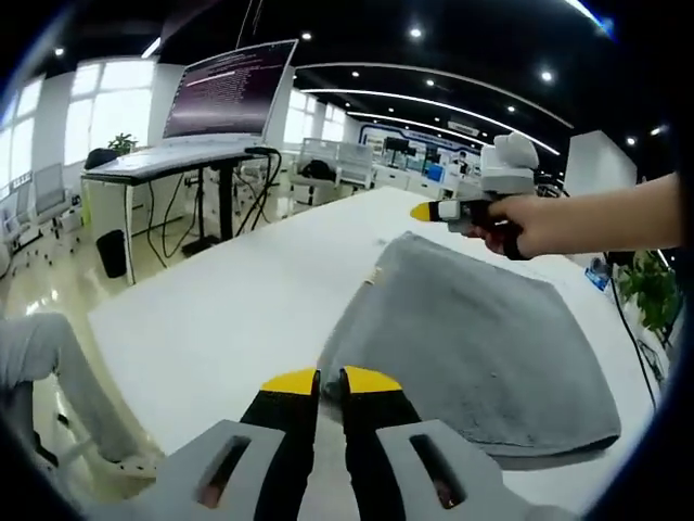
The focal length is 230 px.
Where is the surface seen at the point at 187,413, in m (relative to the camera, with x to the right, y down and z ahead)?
(-0.090, 0.088, 0.092)

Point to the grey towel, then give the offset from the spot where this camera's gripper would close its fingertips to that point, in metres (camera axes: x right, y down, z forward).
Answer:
(477,338), offset (0.141, 0.024, 0.068)

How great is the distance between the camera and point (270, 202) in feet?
10.863

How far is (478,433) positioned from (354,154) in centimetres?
295.9

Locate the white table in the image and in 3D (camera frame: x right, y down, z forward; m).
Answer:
[217, 315], at (-0.102, 0.043, 0.170)

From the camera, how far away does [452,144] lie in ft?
17.483

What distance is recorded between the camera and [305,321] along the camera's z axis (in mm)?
186

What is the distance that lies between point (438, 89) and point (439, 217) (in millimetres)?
5080

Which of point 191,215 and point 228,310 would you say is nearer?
point 228,310

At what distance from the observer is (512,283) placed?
0.320m

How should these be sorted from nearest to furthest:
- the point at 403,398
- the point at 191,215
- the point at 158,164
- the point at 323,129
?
the point at 403,398 → the point at 158,164 → the point at 191,215 → the point at 323,129

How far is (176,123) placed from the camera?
0.378 meters

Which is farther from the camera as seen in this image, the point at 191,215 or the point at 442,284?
the point at 191,215

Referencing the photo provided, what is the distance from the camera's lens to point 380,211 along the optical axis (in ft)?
1.866

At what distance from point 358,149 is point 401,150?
3381 millimetres

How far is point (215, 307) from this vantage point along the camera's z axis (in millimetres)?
177

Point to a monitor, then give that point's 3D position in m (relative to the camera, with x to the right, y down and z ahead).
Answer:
(228, 91), at (-0.230, -0.355, 0.333)

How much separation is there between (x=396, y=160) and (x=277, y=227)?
597.0cm

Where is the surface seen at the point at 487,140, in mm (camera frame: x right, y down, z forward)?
(4203, -3510, 4844)

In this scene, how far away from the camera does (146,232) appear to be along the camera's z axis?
6.342 ft
